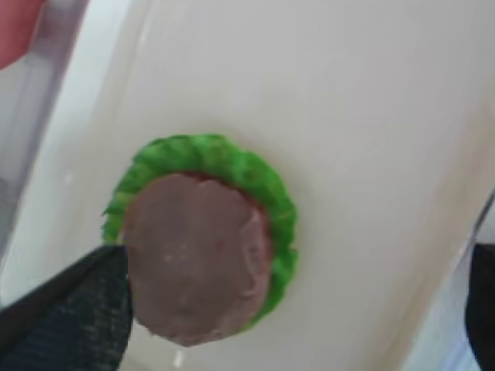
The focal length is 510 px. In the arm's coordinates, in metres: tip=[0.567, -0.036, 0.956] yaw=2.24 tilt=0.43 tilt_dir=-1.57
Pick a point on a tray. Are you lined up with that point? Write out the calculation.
Tray: at (382, 147)
Going straight down, the gripper lands at: (401, 187)
Offset right in the picture ≈ -0.011 m
Offset up in the picture ≈ 0.021 m
Picture right, in the arm's axes = (cos(yaw), sin(yaw)) = (cos(2.24), sin(2.24)) = (-0.620, 0.784)
Picture up, in the arm's axes = (-sin(yaw), cos(yaw)) = (-0.784, -0.620)
Move = offset right · picture right + offset up · picture up = -0.011 · (-0.620, 0.784) + 0.021 · (-0.784, -0.620) = (-0.010, -0.022) m
Goal = tip + move = (0.567, -0.036) + (-0.010, -0.022) = (0.557, -0.058) m
Distance to move = √((-0.010)² + (-0.022)²) = 0.024 m
Lined up (within 0.02 m)? 0.024 ≥ 0.02, so no
